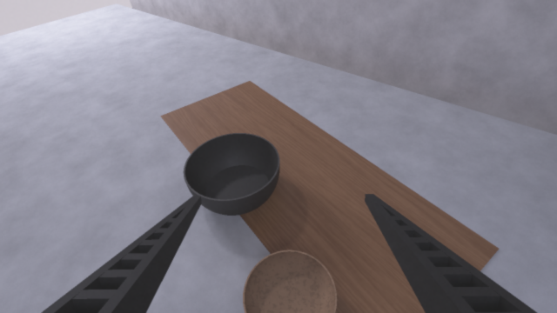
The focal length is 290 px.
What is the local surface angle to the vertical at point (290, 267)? 45 deg
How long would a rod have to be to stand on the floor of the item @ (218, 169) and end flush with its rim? 0.056 m
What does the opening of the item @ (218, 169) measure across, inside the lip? 0.135 m
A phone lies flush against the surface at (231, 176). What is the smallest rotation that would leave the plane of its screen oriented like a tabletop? 0 deg
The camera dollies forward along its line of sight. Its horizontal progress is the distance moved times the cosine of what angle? 43 deg
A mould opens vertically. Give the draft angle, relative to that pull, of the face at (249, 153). 22 deg
